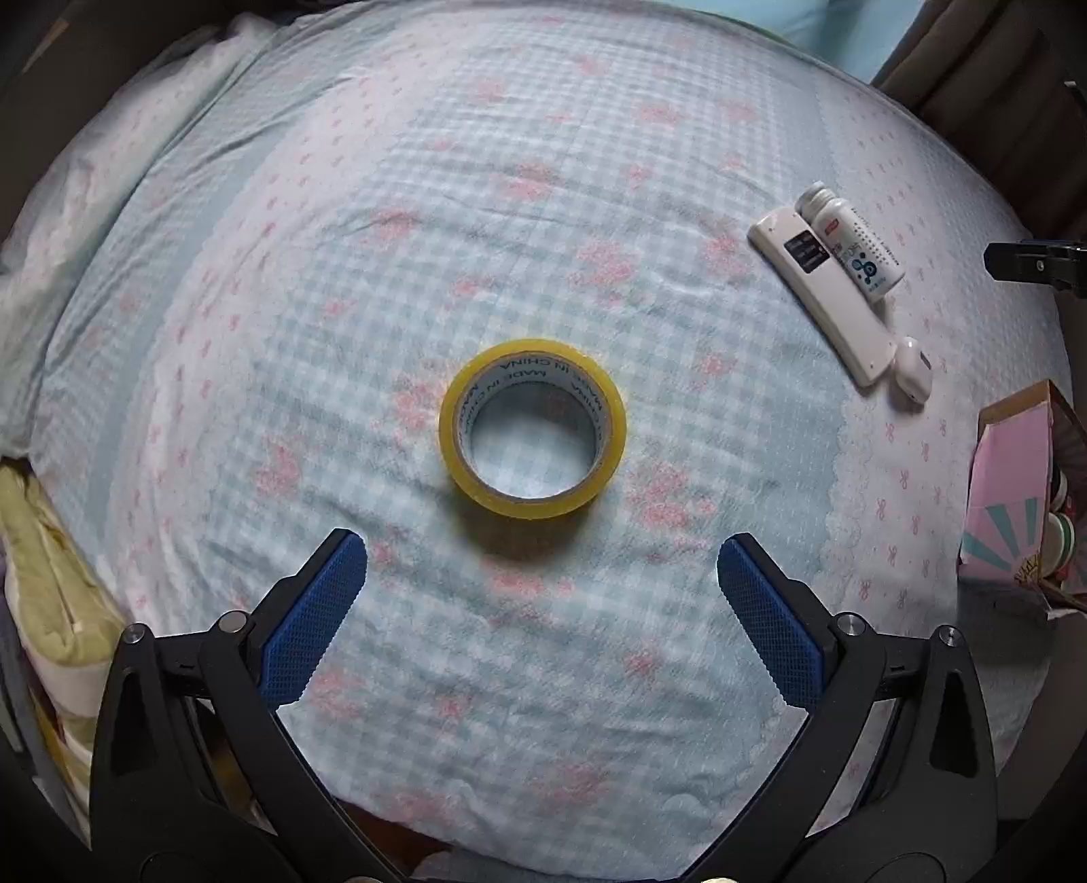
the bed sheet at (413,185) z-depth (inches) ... 12
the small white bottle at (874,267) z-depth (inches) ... 9
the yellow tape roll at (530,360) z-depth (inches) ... 9
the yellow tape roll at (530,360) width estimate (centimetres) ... 9
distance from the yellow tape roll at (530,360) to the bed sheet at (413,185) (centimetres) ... 20
